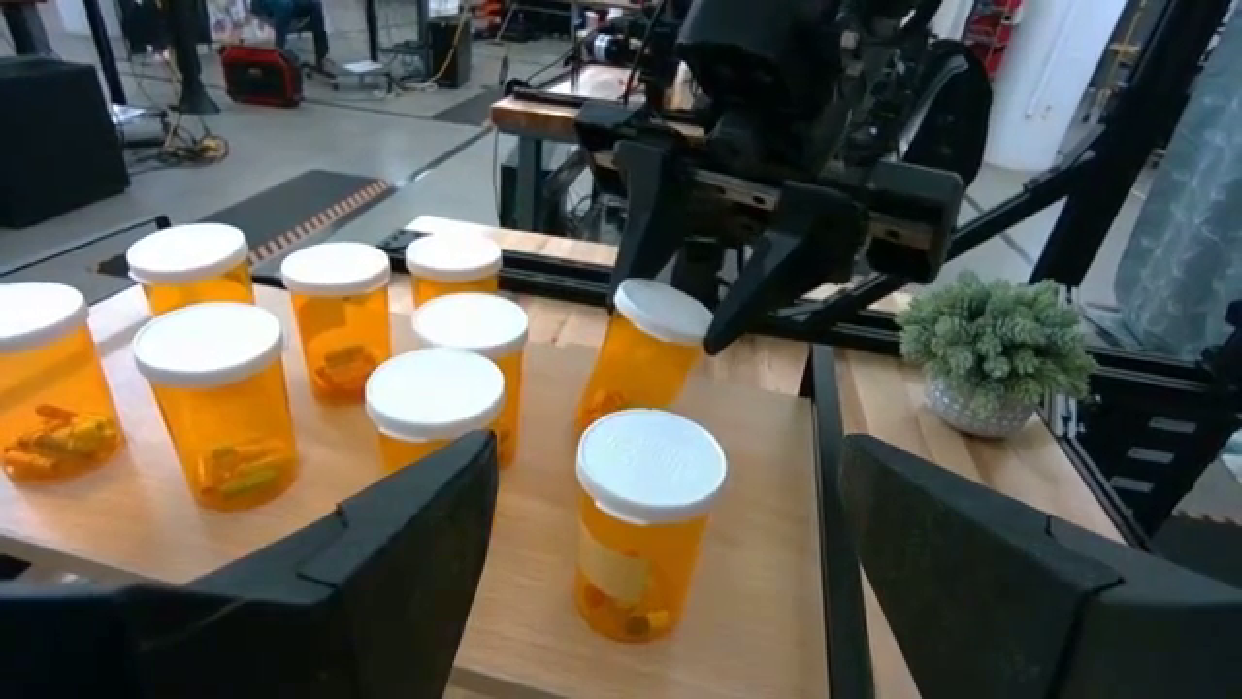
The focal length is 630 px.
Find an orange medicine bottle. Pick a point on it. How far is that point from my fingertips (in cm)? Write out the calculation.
Where the fingertips would meet: at (683, 464), depth ≈ 11.0 cm
Orange medicine bottle: at (653, 468), depth ≈ 18.5 cm
Ahead = object depth − fingertip depth = 18.5 − 11.0 = 7.5 cm
Right of the fingertips ≈ -0.2 cm
Down from the fingertips ≈ 1.4 cm
Straight-line distance = √(ahead² + right² + down²) = √(7.5² + (-0.2)² + 1.4²) = 7.6 cm
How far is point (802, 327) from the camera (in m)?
0.701
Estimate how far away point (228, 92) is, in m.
3.988
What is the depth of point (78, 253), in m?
2.428
